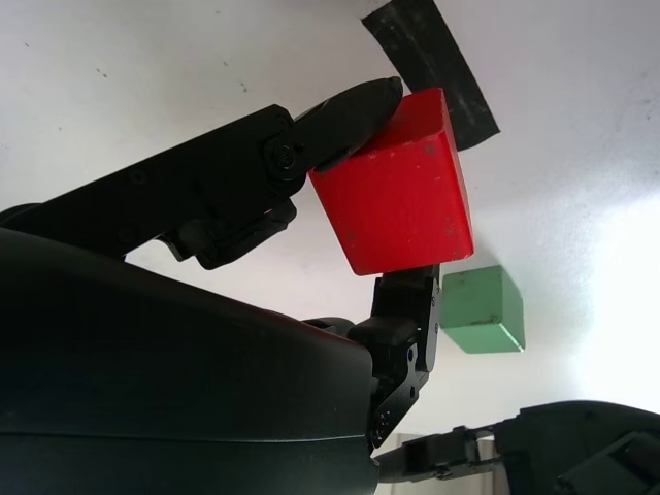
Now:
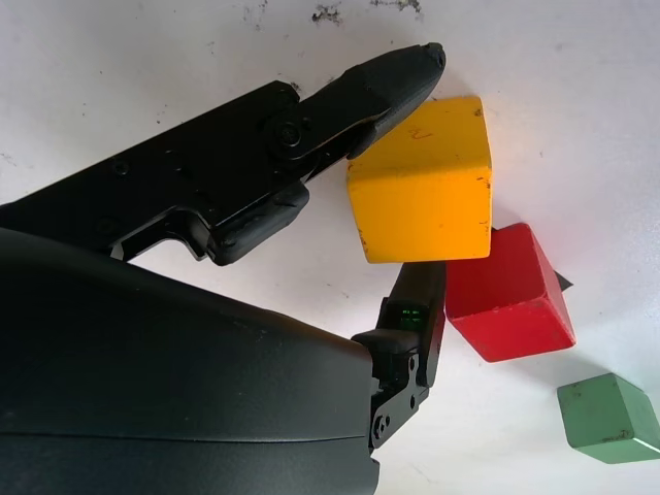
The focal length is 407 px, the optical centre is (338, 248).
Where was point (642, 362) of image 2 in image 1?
[532, 257]
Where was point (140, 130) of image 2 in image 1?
out of view
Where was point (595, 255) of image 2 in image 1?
[536, 94]
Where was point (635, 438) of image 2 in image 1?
[501, 324]
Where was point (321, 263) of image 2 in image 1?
[221, 24]
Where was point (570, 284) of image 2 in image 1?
[498, 132]
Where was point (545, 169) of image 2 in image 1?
out of view
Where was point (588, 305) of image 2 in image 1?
[506, 169]
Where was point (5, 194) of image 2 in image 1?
out of view
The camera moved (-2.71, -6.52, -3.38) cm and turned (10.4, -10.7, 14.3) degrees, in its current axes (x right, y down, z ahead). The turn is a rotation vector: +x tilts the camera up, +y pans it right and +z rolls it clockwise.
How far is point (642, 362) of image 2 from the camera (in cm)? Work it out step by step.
Match in image 1: (532, 257)
Lens distortion: small
Corrected for the turn = (532, 257) rotated by (-10.4, 10.7, -14.3) degrees = (643, 272)
Parallax in y = 272 - 362 = -90 px
Pixels from centre = 272 - 248 = 24 px
Depth = (focal length · move down - pixels from centre · move ahead) / parallax = (407 · (-6.52) - 24 · (-3.38)) / (-90) = (-2653.64 - (-81.12)) / (-90) = -2572.52 / (-90) = 28.6 cm
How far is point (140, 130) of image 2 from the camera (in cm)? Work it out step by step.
Match in image 1: out of view, so can't triangulate
Depth by eye ≈ 19.2 cm
